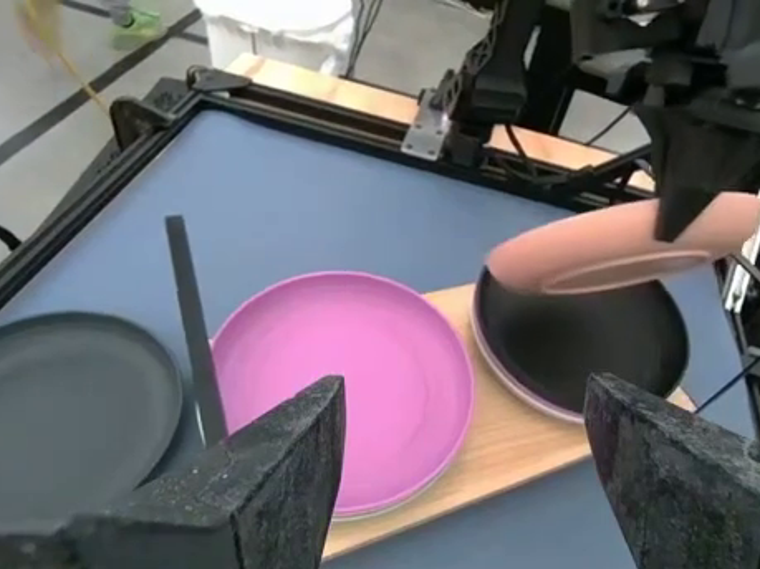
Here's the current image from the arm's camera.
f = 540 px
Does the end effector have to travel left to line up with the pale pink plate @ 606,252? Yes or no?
no
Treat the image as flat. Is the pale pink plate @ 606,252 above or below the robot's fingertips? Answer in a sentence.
The pale pink plate @ 606,252 appears above the robot's fingertips in the image.
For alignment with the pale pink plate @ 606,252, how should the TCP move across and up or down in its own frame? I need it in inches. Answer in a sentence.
To center the pale pink plate @ 606,252 on the tool axis, the gripper moves 3.7 inches to the right and 1.0 inches down.
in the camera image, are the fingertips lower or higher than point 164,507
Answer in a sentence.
The fingertips are higher in the camera image.
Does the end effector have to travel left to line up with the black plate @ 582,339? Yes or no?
no
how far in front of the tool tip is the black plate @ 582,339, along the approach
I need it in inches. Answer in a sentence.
Ignoring sideways offset, the black plate @ 582,339 is ahead of the fingertips along the gripper's axis by 14.1 inches.
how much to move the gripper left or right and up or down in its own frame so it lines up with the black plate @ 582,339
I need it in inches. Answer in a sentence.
In the gripper's own frame, pointing the fingers straight at the black plate @ 582,339 calls for a shift of 5.1 inches to the right and 5.8 inches down.
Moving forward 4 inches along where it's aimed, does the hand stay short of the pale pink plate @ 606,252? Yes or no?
yes
